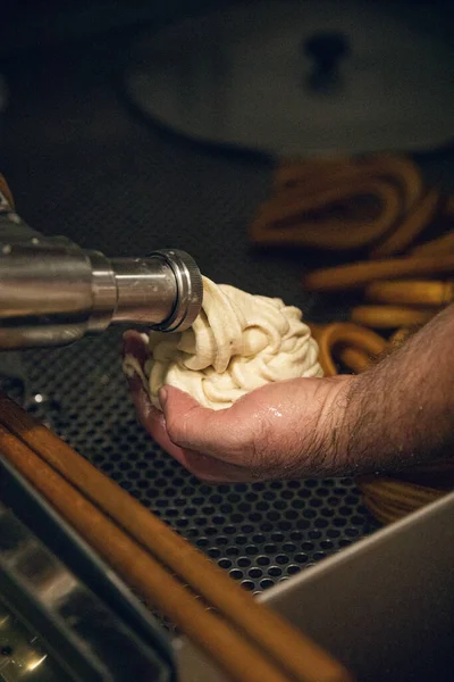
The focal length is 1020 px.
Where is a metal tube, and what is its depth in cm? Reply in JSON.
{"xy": [144, 290], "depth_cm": 55.8}
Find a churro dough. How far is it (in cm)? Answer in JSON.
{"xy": [230, 348], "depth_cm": 62.8}
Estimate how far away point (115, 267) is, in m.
0.552
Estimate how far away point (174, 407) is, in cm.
62.0
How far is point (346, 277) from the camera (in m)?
0.816
